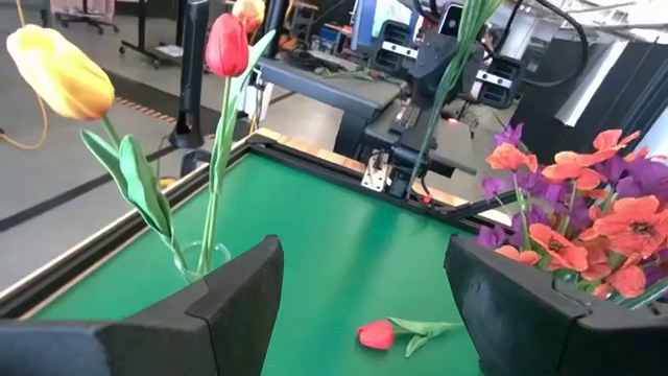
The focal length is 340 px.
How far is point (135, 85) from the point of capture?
311.2 centimetres

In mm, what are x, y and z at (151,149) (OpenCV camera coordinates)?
(-1250, -279, 2270)

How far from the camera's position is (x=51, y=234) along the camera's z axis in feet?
4.793

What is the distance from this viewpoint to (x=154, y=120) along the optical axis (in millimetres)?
2639

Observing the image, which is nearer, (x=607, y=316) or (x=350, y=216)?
(x=607, y=316)

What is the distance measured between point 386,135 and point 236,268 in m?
0.988

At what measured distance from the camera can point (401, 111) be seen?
1.181 m

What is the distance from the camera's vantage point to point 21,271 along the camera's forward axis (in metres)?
1.282

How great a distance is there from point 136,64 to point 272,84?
10.800 ft

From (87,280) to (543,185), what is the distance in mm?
484

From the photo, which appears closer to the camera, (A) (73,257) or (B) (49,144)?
(A) (73,257)

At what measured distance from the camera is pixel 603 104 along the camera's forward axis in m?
3.615

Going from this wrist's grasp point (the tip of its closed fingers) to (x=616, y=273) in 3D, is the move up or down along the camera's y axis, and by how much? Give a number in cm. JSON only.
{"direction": "down", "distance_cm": 2.7}

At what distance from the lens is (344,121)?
42.12 inches

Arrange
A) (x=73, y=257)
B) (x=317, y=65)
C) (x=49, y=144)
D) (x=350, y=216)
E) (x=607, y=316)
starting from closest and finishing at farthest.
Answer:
(x=607, y=316) → (x=73, y=257) → (x=350, y=216) → (x=317, y=65) → (x=49, y=144)

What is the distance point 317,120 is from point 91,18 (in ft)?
10.267

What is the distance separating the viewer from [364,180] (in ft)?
2.666

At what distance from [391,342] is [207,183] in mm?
437

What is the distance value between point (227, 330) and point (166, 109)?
3.237m

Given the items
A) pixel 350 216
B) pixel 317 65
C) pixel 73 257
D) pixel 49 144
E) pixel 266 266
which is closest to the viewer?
pixel 266 266

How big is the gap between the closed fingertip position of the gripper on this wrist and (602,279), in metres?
0.173

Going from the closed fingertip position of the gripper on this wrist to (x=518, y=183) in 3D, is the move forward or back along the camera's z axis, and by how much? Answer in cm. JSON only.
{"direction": "forward", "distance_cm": 13.7}

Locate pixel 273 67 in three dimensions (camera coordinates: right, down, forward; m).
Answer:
(-0.197, -0.387, 1.055)

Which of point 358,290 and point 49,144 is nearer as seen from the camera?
point 358,290

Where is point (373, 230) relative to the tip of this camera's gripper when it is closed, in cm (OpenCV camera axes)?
(6.1, 5.8, 55.7)

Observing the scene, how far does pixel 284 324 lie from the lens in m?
0.425

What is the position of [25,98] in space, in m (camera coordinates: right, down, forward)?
(-2.193, -0.651, 2.357)
